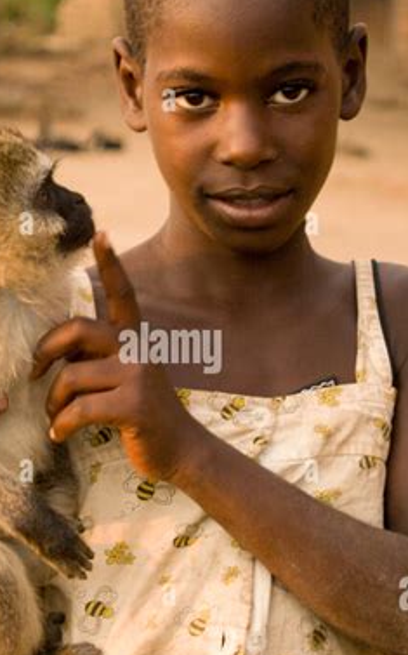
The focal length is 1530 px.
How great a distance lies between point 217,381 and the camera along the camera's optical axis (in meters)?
2.00

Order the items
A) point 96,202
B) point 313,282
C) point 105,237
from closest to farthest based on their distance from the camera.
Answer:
point 105,237, point 313,282, point 96,202

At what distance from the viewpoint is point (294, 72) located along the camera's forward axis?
1865mm

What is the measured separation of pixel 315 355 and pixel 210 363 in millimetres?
139

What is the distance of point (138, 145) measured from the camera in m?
17.1

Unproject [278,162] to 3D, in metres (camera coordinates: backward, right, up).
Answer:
(-1.87, 0.09, 0.20)

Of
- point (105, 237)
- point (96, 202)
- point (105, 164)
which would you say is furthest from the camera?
point (105, 164)

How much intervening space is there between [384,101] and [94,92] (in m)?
3.93

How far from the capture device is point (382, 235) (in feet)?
38.6

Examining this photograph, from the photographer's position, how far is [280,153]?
73.4 inches

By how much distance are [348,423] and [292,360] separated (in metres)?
0.13

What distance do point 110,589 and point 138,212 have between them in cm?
1020

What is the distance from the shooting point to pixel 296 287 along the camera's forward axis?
2086mm

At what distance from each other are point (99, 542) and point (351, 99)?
0.68 meters

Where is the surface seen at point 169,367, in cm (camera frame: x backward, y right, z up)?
(-199, -4, -5)

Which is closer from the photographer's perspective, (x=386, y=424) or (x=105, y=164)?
(x=386, y=424)

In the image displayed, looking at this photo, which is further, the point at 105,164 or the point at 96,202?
the point at 105,164

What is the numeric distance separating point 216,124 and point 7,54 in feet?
78.6

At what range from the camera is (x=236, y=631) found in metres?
1.85

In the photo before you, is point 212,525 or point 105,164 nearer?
point 212,525

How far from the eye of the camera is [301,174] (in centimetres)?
189

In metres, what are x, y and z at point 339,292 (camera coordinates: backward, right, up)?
(-2.09, 0.18, 0.05)

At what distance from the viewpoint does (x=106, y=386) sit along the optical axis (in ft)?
5.86
